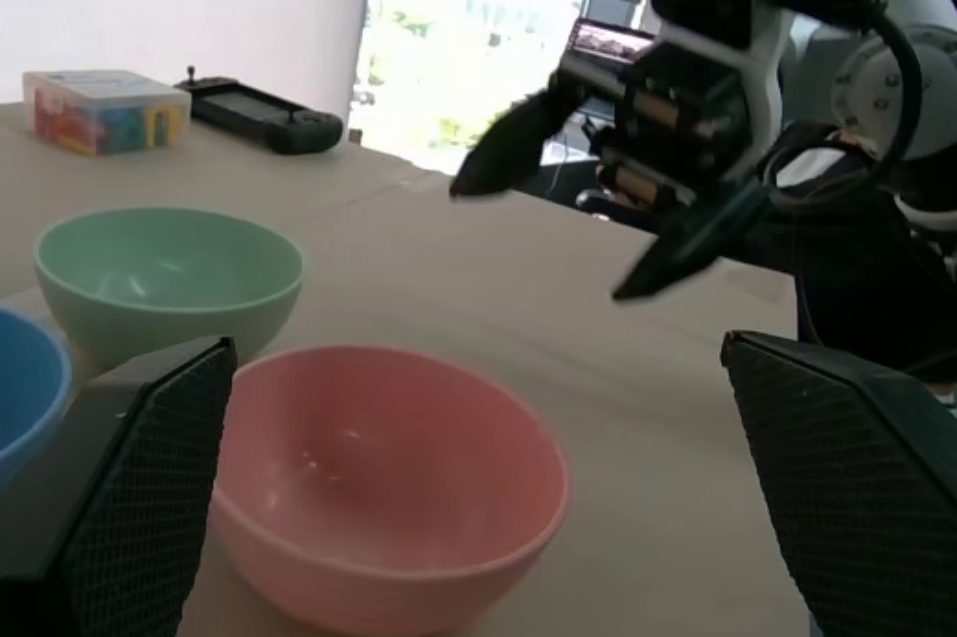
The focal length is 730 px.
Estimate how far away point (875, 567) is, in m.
0.069
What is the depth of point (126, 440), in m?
0.067
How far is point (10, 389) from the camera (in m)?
0.277
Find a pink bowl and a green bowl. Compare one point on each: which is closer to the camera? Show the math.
Pink bowl: pixel (389, 496), depth ≈ 29.3 cm
Green bowl: pixel (148, 278), depth ≈ 41.5 cm
Depths: 29.3 < 41.5
Answer: pink bowl
